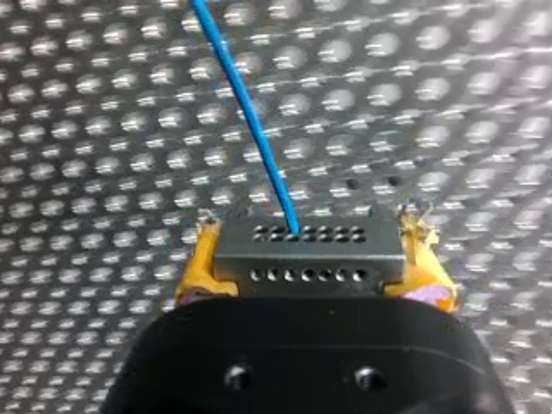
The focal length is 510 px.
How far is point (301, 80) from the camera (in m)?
0.228
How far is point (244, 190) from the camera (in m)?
0.253
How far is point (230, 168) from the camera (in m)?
0.250
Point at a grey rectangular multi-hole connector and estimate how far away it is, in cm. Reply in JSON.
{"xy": [335, 261], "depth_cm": 11.7}
